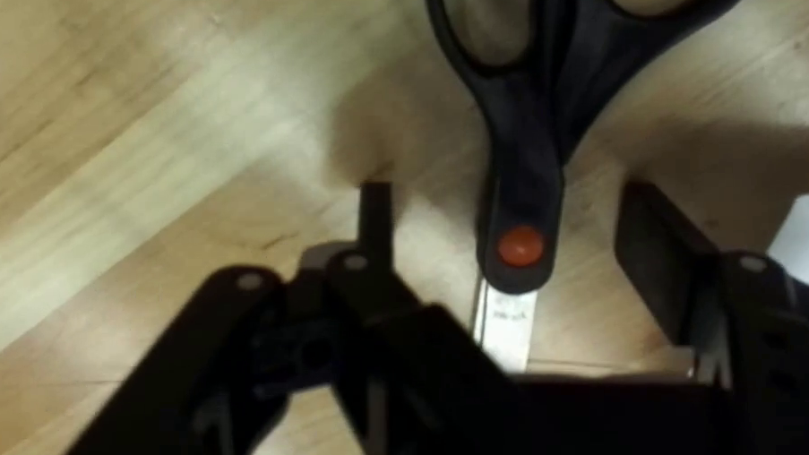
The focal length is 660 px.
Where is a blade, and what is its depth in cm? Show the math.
Pixel: (508, 330)
Edge pixels: (473, 322), (531, 330)
Apparent size = √((531 - 473)² + (330 - 322)²) = 59 px
Real size ≈ 1.6 cm
Depth = focal length × real size / apparent size = 660 × 1.6 / 59 = 17.9 cm
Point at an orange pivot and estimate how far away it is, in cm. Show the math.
Pixel: (520, 246)
Edge pixels: (496, 246), (544, 246)
Apparent size = 544 - 496 = 48 px
Real size ≈ 1.2 cm
Depth = focal length × real size / apparent size = 660 × 1.2 / 48 = 16.5 cm
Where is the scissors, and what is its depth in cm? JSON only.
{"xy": [528, 141], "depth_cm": 15.4}
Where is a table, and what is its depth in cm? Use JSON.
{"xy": [83, 124], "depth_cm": 17.7}
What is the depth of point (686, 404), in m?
0.090
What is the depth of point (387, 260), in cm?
12.8
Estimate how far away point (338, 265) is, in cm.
12.1
